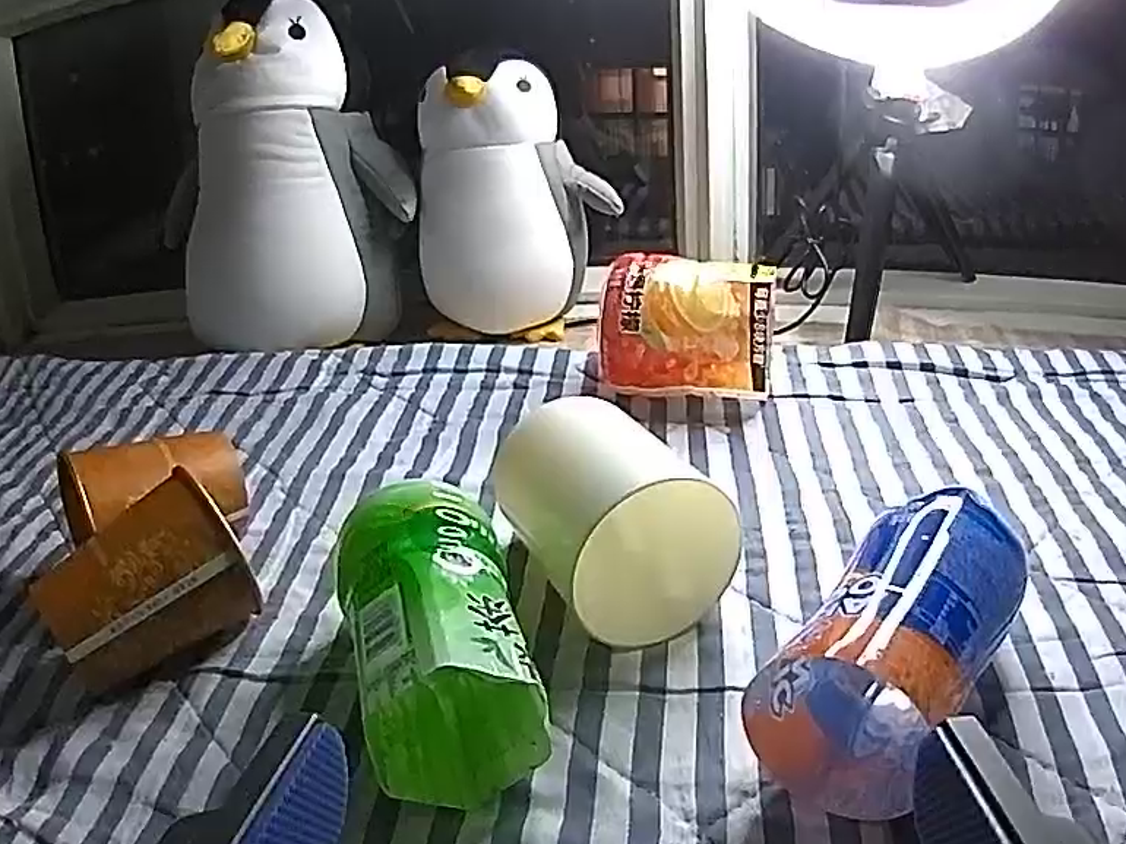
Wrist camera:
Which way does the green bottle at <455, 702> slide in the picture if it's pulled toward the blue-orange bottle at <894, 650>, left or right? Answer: Right
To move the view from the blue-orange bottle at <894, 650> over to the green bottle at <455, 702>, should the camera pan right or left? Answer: Left
